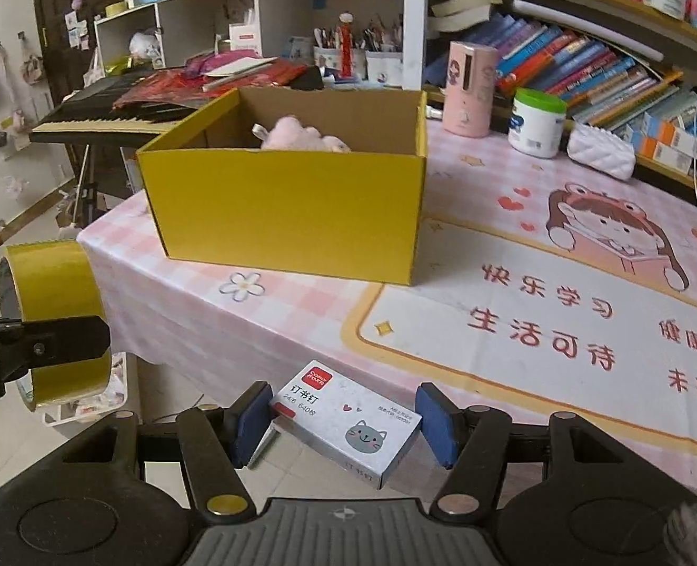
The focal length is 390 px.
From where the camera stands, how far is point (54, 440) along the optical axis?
2.902ft

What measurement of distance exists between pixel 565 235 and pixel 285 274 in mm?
312

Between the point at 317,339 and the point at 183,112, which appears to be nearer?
the point at 317,339

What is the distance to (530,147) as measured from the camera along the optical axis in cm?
56.3

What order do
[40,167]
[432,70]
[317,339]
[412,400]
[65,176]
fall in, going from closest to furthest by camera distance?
1. [412,400]
2. [317,339]
3. [432,70]
4. [40,167]
5. [65,176]

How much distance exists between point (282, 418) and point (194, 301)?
0.753ft

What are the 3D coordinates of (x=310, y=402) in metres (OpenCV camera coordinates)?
(-0.013, 0.041, 0.131)

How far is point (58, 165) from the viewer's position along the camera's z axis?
1954 mm

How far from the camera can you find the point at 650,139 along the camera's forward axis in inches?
20.86

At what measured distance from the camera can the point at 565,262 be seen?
361 mm

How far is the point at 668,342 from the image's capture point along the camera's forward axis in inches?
10.93

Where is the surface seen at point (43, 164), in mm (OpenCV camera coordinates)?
(-1916, -771, 1844)

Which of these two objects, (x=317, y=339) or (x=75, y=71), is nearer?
(x=317, y=339)

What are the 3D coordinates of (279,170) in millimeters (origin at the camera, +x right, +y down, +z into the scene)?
(-50, -83, 277)

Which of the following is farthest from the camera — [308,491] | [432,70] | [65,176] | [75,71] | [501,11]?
[65,176]

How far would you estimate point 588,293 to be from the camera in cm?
32.7

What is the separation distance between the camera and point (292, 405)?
12.9cm

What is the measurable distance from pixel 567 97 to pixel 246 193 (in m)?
0.668

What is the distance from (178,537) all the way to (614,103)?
843 mm

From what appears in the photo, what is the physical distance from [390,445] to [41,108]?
8.949ft

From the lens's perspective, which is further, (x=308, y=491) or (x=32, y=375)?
(x=308, y=491)

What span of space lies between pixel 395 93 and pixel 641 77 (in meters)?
0.540

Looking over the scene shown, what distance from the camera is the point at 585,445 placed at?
7.3 centimetres
